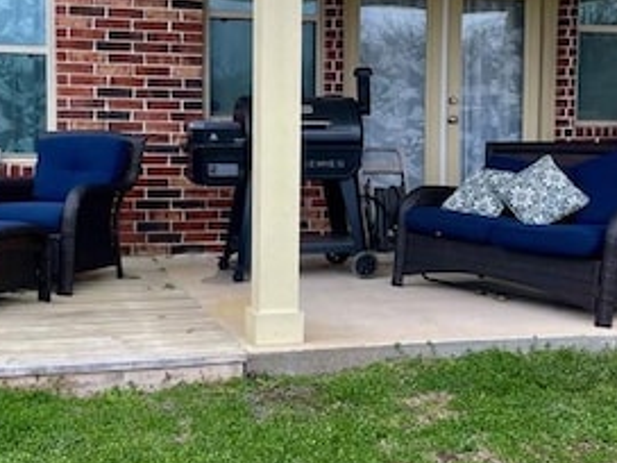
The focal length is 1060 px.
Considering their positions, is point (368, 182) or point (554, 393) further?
point (368, 182)

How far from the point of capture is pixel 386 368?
436cm

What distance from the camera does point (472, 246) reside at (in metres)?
5.68

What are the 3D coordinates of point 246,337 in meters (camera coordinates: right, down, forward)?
(-0.27, 0.45, 4.58)

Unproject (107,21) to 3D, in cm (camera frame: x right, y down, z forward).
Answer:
(-130, -136, 686)

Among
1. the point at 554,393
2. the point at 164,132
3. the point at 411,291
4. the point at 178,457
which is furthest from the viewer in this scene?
the point at 164,132

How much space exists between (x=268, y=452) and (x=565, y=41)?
5.43 metres

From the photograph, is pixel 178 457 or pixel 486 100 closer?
pixel 178 457

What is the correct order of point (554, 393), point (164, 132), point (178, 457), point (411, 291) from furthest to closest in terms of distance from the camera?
point (164, 132)
point (411, 291)
point (554, 393)
point (178, 457)

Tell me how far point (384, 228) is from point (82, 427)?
145 inches

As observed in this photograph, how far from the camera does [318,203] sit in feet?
24.4

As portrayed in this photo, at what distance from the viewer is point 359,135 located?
6.17 m

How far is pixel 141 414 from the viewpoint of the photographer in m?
3.81

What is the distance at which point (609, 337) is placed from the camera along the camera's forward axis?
482 centimetres

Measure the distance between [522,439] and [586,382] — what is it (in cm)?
79

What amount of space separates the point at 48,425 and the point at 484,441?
1.48 metres

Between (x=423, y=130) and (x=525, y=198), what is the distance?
2158 mm

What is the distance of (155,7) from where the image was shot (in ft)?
22.7

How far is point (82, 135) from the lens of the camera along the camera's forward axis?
629 cm

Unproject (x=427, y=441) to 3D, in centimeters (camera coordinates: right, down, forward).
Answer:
(40, 70, 355)

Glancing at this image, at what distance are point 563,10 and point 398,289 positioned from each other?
10.2ft

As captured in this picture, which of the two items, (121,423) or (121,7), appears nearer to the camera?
(121,423)

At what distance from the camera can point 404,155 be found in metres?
7.77
